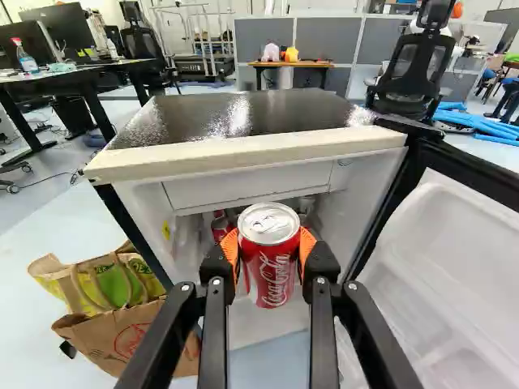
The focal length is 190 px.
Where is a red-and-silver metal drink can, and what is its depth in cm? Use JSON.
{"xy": [268, 224], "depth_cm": 17.3}
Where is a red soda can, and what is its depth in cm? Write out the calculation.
Location: (220, 226)
Opposite edges: (212, 232), (230, 223)
Span in the image = √((230 - 212)² + (232 - 223)²) = 20 px
Actual span ≈ 5.6 cm
Distance from the camera = focal length × actual span / span in the image = 190 × 5.6 / 20 = 53.2 cm
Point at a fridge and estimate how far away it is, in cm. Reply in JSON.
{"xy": [415, 215], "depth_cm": 26.6}
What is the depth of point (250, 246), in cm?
16.3
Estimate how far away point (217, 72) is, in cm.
486.5
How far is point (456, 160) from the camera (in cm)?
24.4
